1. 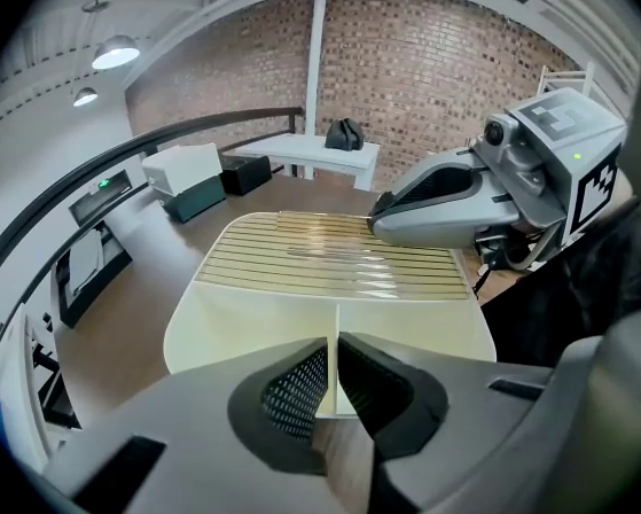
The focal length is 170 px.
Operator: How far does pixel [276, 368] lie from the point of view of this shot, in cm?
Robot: 7.0 centimeters
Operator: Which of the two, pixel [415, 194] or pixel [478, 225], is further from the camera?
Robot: Pixel [415, 194]
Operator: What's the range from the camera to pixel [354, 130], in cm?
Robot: 80.3 centimeters
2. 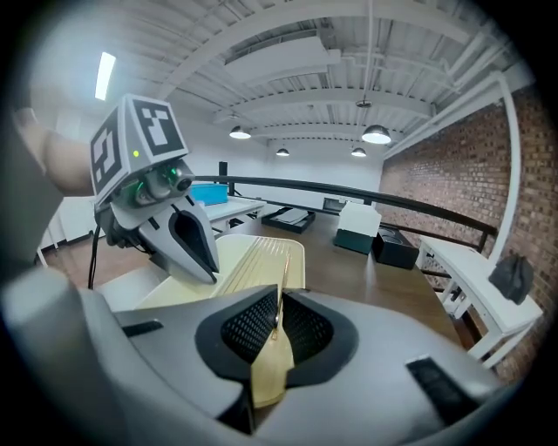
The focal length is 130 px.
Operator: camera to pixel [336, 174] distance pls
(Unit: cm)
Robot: 481.1 centimeters
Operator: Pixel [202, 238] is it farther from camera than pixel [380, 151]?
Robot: No
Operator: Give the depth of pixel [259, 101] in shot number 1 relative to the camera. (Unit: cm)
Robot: 163.8 centimeters
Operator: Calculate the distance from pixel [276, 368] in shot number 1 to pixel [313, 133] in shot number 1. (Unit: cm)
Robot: 208.7 centimeters
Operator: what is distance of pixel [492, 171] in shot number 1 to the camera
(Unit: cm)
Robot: 8.0 centimeters
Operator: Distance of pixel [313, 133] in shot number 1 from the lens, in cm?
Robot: 162.8 centimeters
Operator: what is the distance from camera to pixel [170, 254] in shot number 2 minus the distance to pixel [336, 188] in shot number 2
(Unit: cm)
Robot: -91.5 centimeters
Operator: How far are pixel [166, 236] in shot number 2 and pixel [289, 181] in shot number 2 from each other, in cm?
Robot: 115.9 centimeters
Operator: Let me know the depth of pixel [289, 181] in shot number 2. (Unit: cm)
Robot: 117.8 centimeters
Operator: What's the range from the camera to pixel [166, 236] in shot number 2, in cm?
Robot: 10.3 centimeters
